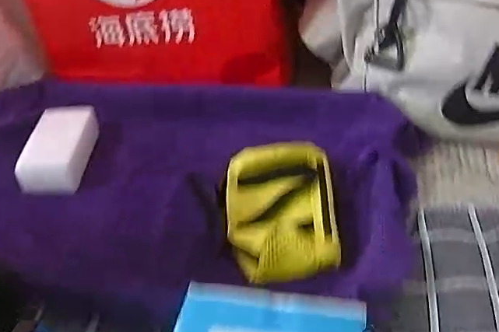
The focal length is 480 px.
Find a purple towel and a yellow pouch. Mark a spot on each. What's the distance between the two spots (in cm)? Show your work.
Purple towel: at (121, 247), depth ≈ 33.2 cm
Yellow pouch: at (276, 190), depth ≈ 32.3 cm
Offset in the image plane ≈ 11.4 cm
Depth offset = 33.2 - 32.3 = 0.9 cm
Total distance = sqrt(offset in the image plane^2 + depth offset^2) = sqrt(11.4^2 + 0.9^2) = 11.4 cm
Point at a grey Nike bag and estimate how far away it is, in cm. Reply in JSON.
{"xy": [493, 40], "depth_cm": 29.2}
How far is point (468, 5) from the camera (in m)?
0.290
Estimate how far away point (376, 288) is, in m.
0.236
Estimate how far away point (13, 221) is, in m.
0.358
